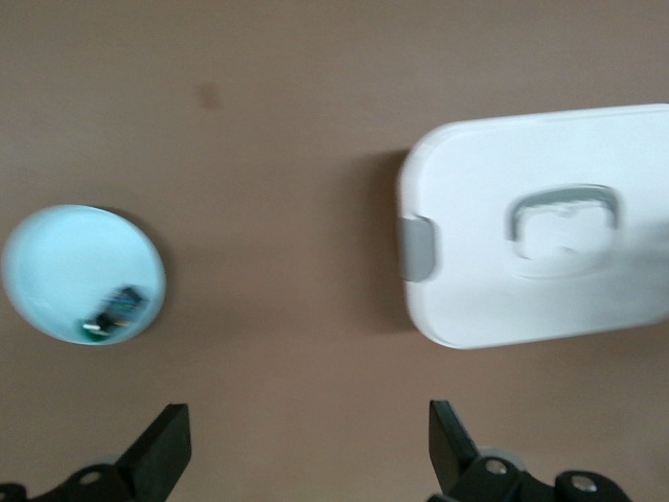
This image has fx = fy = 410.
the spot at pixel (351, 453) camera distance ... 24.8 in
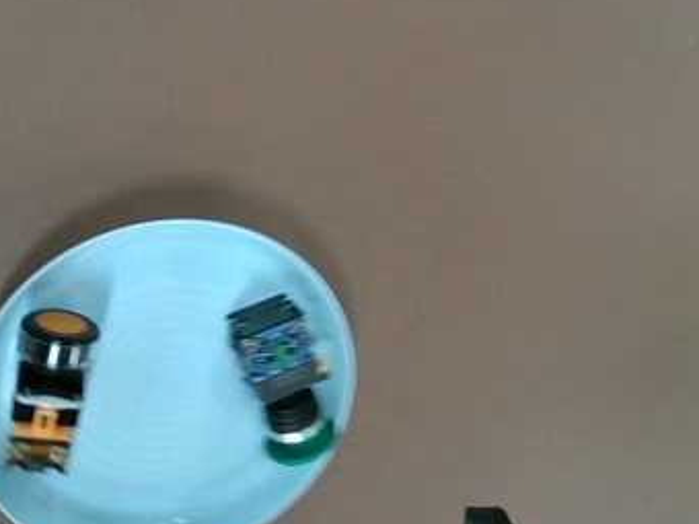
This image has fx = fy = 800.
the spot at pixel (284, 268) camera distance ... 15.1 in
